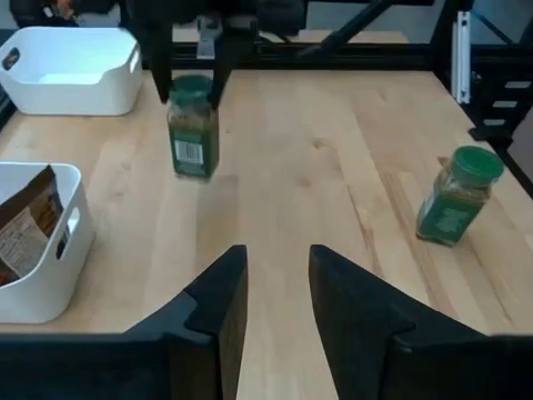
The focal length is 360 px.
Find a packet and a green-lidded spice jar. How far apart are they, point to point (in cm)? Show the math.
Packet: pixel (12, 233), depth ≈ 27.7 cm
Green-lidded spice jar: pixel (456, 200), depth ≈ 35.3 cm
Difference across the image ≈ 39.0 cm
Depth difference = 35.3 - 27.7 = 7.6 cm
Straight-line distance = sqrt(difference across the image^2 + depth difference^2) = sqrt(39.0^2 + 7.6^2) = 39.7 cm
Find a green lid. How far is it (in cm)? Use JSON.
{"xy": [476, 165], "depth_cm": 33.5}
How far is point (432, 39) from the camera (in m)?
0.663
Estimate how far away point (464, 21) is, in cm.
60.6
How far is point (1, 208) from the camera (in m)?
0.261
